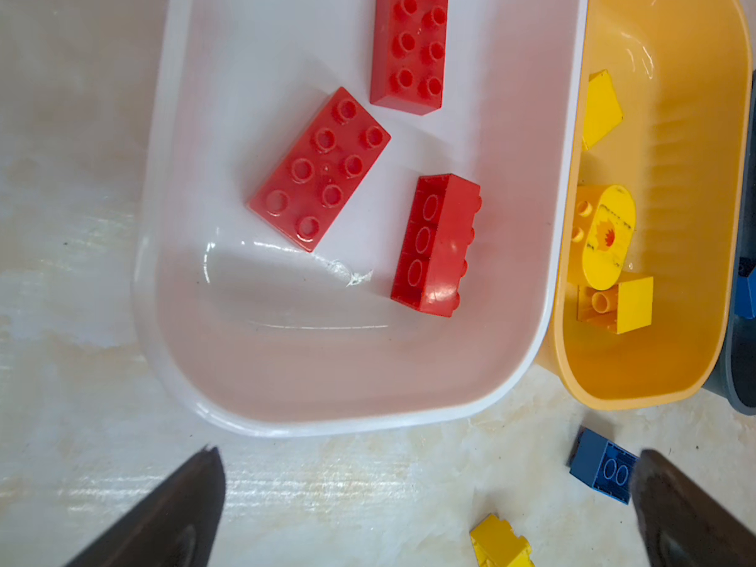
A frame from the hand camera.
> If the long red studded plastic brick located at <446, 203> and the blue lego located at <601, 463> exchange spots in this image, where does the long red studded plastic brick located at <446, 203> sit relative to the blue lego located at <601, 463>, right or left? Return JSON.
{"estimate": "right"}
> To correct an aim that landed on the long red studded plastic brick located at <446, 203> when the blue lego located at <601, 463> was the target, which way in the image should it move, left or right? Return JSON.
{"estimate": "right"}
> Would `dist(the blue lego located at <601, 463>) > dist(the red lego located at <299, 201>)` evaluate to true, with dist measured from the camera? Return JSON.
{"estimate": "yes"}
